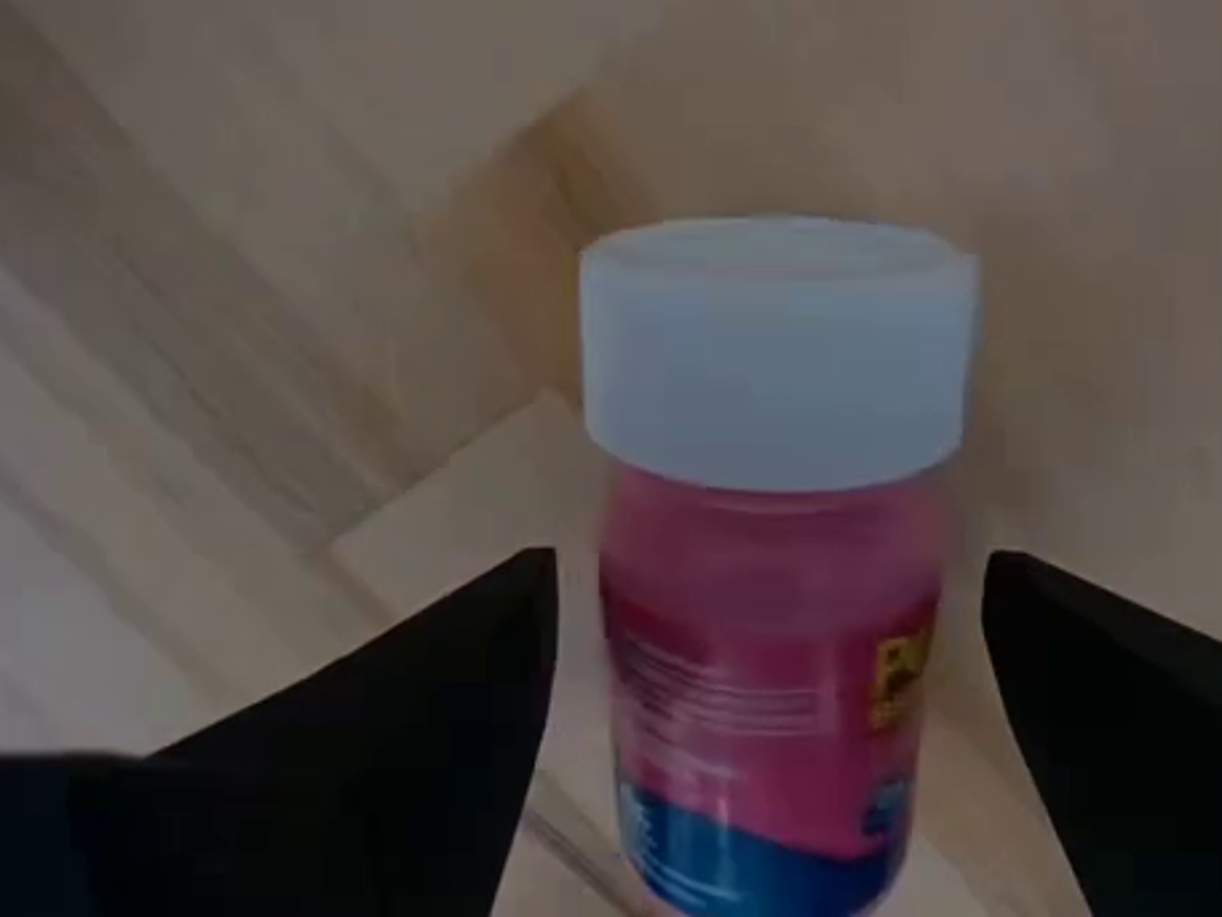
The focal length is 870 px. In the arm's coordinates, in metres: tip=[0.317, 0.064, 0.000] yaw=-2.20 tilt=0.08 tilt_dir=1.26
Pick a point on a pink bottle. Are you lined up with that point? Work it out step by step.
Pink bottle: pixel (774, 544)
Going straight down, the gripper lands at: (791, 595)
Error right in the image ≈ -0.003 m
Error up in the image ≈ 0.018 m
Image right, in the arm's axes = (cos(yaw), sin(yaw)) = (cos(-2.20), sin(-2.20)) = (-0.589, -0.808)
Image up, in the arm's axes = (-sin(yaw), cos(yaw)) = (0.808, -0.589)
Move = error right × image right + error up × image up = -0.003 × (-0.589, -0.808) + 0.018 × (0.808, -0.589) = (0.016, -0.008) m
Target = tip + move = (0.317, 0.064) + (0.016, -0.008) = (0.333, 0.056) m
Length of the move = √(0.016² + (-0.008)²) = 0.018 m
Lined up (within 0.02 m)? 0.018 < 0.02, so yes
